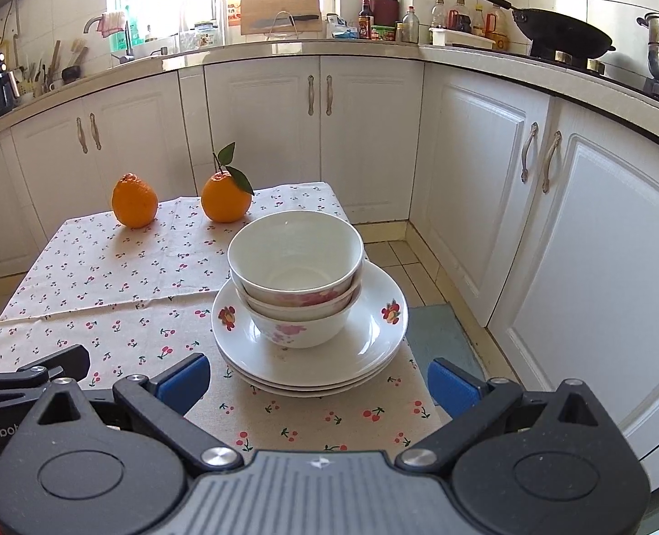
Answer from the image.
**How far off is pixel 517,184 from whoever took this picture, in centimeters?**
70.8 centimeters

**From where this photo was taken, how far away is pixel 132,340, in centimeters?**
32.5 centimeters

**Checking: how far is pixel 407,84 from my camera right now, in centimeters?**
106.6 centimeters

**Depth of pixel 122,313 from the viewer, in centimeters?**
35.8 centimeters

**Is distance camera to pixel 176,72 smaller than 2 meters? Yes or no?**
yes

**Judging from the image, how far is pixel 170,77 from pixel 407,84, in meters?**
0.815 meters

